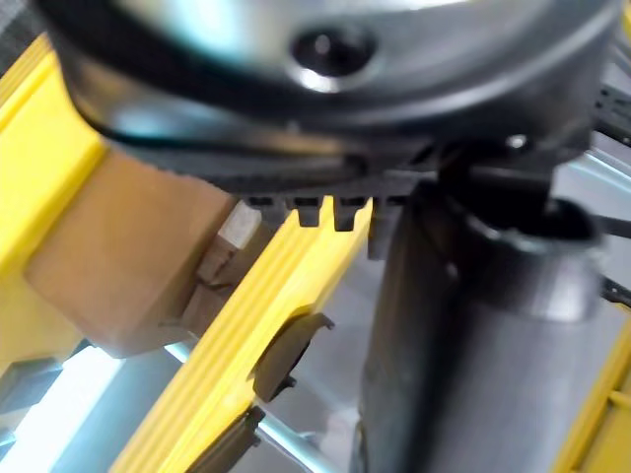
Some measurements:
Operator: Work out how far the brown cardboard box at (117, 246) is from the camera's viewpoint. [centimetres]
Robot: 56.5 cm.
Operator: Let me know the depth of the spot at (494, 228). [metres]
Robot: 0.040 m.
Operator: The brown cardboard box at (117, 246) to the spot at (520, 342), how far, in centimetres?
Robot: 68.3 cm.
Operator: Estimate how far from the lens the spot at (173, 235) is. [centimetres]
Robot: 55.1 cm.
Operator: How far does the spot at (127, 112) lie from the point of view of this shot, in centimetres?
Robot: 4.7 cm.
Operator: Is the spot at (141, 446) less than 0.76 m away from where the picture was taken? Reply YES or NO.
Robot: YES.
